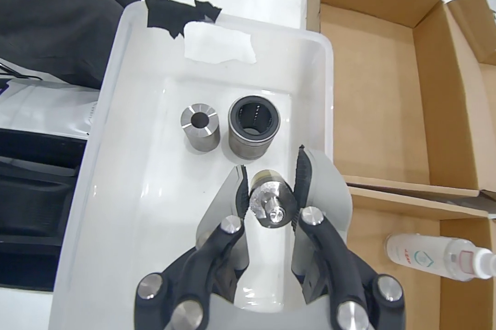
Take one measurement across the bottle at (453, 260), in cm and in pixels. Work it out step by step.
Actual span ~ 3.9 cm
Edge pixels: (449, 278), (459, 238)
Span in the image = sqrt((459 - 449)**2 + (278 - 238)**2) = 41 px
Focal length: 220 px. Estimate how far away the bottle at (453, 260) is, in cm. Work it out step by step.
Distance from the camera = focal length * actual span / span in the image = 220 * 3.9 / 41 = 20.9 cm
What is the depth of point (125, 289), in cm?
22.4
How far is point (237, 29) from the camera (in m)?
0.21
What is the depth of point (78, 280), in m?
0.15
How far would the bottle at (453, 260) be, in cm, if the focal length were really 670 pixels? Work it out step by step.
Distance from the camera = focal length * actual span / span in the image = 670 * 3.9 / 41 = 63.7 cm
